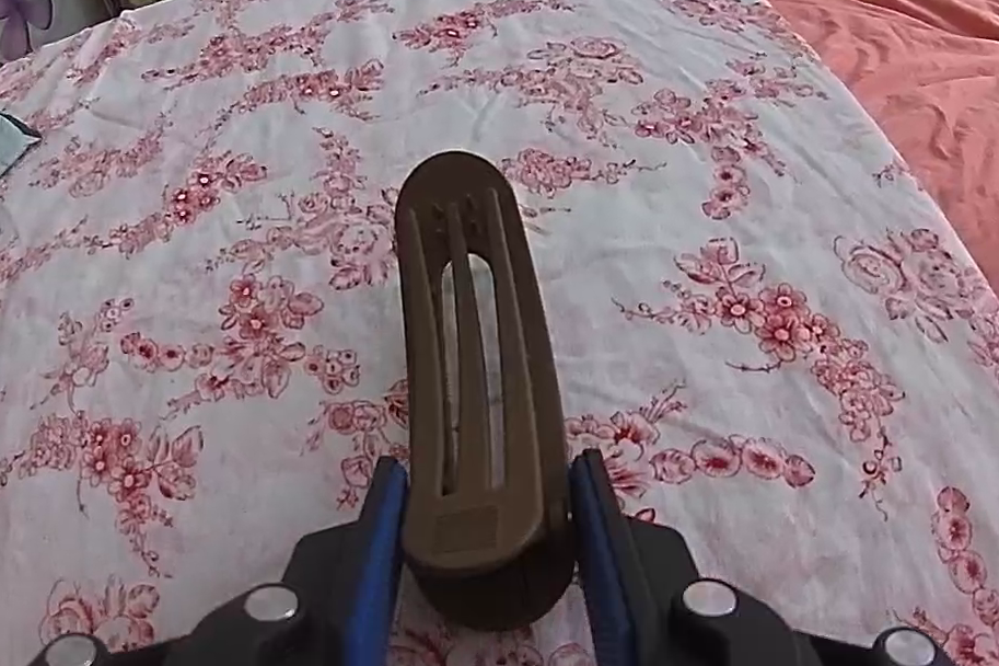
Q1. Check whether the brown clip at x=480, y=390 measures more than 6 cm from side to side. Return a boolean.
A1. False

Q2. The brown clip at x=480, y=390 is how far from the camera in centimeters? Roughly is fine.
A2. 13

